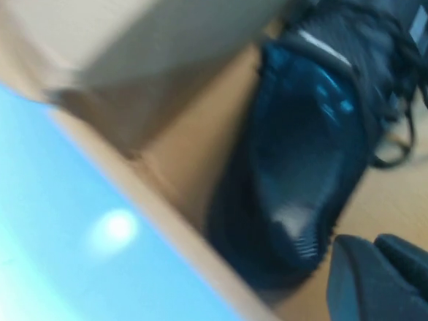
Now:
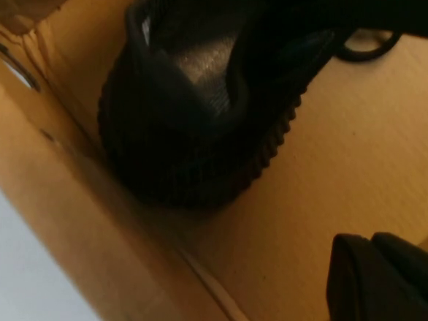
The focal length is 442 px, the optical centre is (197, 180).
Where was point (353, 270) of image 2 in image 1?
on the gripper
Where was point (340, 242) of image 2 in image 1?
on the gripper
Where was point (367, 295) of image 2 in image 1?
on the gripper
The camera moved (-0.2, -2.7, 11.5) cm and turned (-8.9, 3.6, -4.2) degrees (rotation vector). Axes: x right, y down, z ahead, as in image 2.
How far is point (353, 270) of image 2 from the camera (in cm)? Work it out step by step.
Match in image 1: it moves with the camera, so can't triangulate
Estimated depth ≈ 9.3 cm
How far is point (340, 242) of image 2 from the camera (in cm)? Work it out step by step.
Match in image 1: it moves with the camera, so can't triangulate
Estimated depth ≈ 10.9 cm
